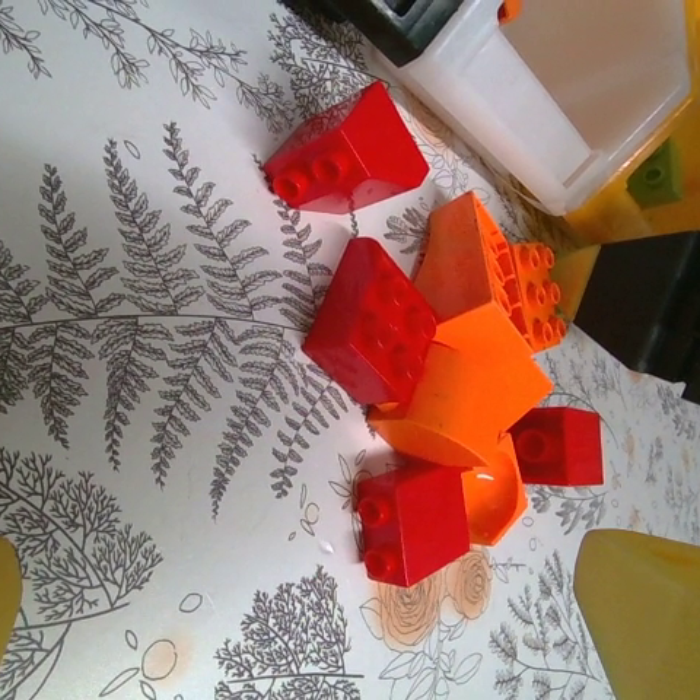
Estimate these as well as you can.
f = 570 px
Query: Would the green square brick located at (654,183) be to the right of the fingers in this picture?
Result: yes
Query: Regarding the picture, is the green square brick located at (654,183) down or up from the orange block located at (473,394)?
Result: up
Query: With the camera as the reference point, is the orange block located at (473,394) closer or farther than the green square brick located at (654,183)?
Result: closer
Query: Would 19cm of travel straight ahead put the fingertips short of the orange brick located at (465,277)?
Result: no
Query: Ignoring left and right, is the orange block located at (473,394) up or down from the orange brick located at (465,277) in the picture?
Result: down
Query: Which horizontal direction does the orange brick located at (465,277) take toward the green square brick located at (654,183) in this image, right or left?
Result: right
